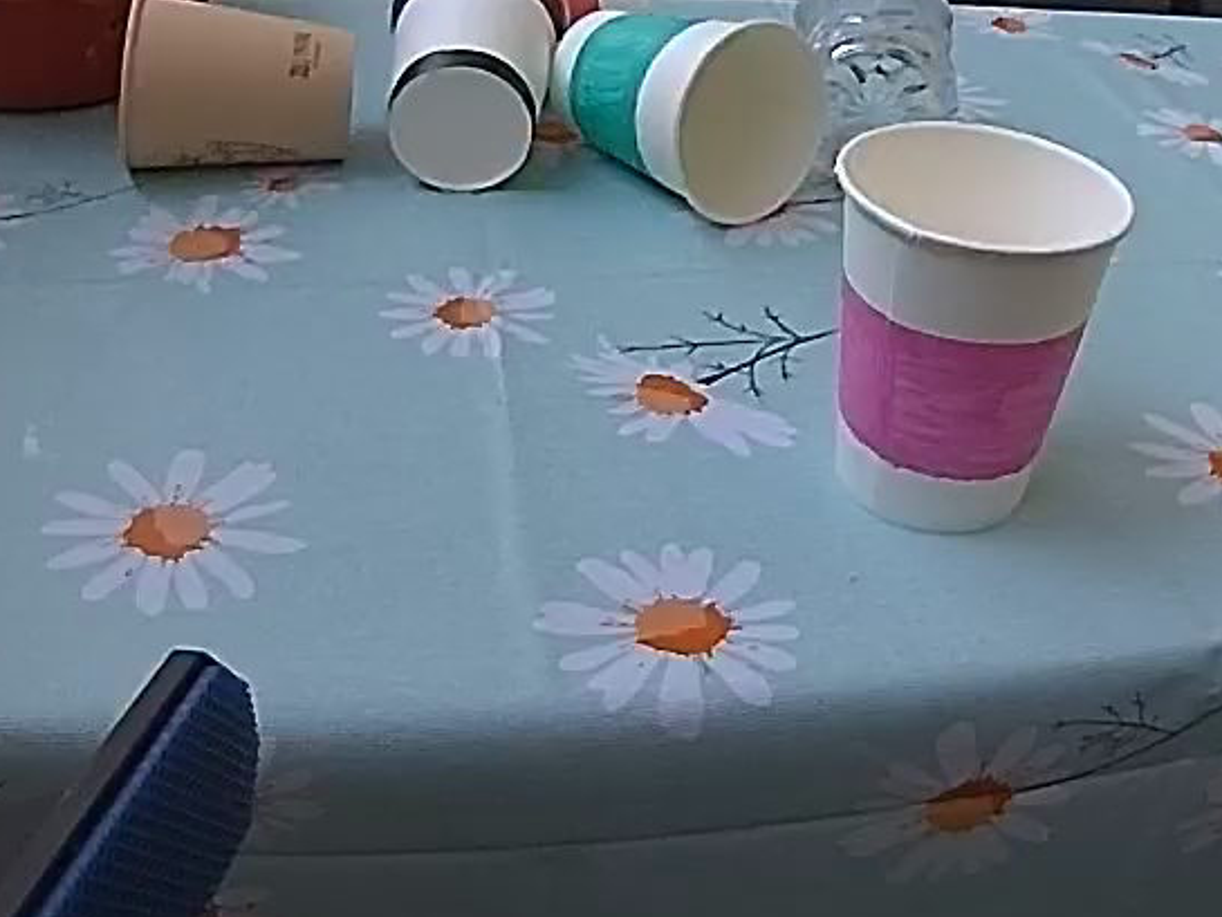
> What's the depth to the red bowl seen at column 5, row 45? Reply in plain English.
The distance between the lens and the red bowl seen at column 5, row 45 is 0.493 m.
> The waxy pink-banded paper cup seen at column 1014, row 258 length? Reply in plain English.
The physical length of the waxy pink-banded paper cup seen at column 1014, row 258 comes to roughly 0.105 m.
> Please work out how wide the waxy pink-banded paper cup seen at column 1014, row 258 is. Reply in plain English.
The breadth of the waxy pink-banded paper cup seen at column 1014, row 258 is about 0.059 m.
